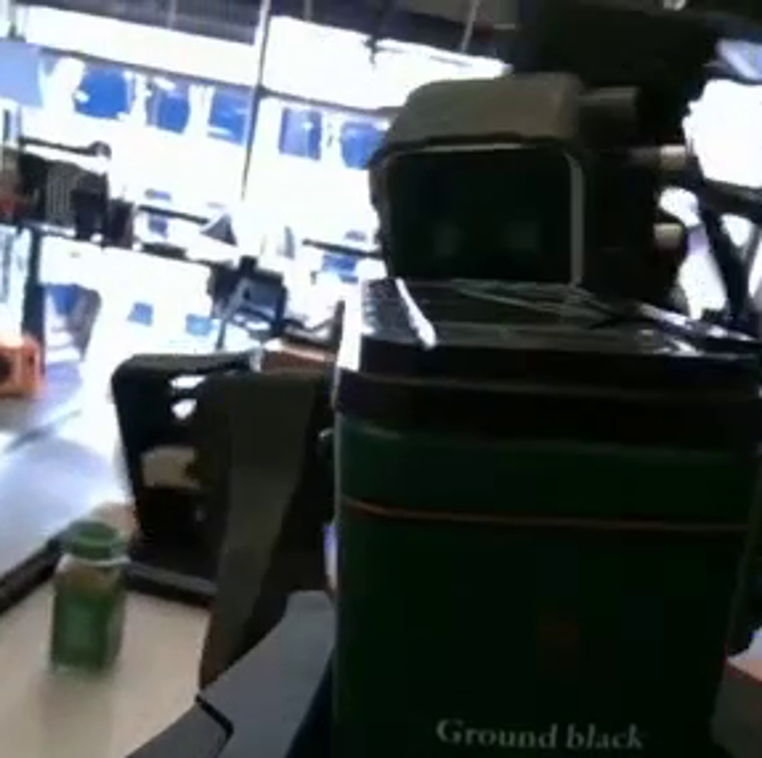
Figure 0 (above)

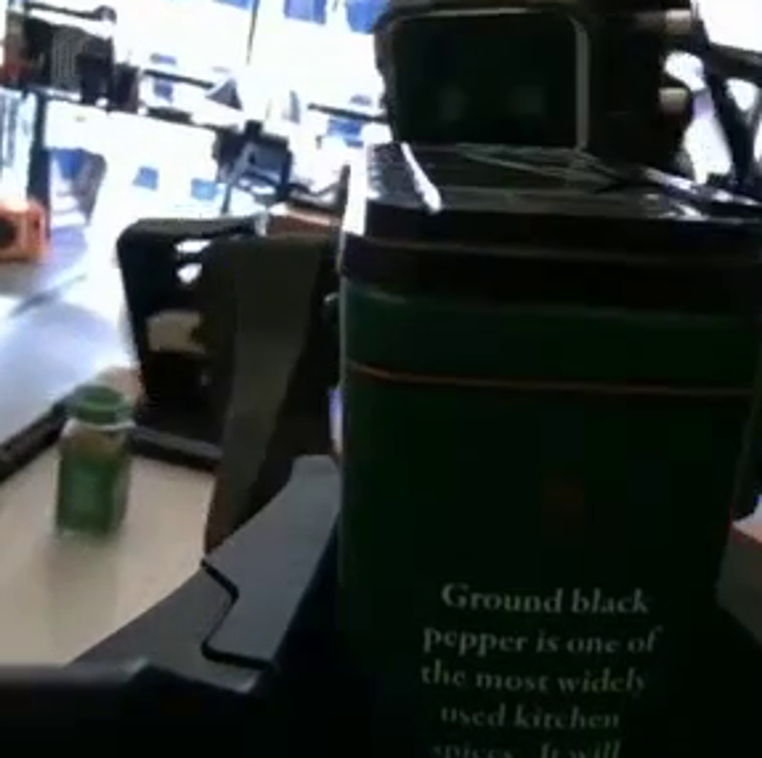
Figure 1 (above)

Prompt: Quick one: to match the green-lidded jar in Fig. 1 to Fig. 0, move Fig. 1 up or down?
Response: down

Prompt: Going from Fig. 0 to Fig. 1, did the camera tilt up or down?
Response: down

